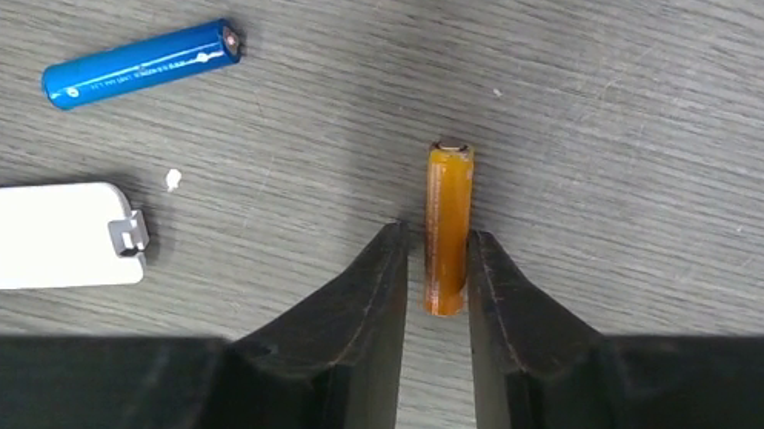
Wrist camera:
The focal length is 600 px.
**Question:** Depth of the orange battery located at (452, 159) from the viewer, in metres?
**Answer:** roughly 0.136 metres

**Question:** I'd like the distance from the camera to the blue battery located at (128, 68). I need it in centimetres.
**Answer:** roughly 12.8 centimetres

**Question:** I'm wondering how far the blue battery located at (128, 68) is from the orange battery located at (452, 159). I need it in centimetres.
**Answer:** roughly 7.3 centimetres

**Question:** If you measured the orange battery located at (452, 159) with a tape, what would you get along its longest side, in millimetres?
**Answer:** roughly 43 millimetres

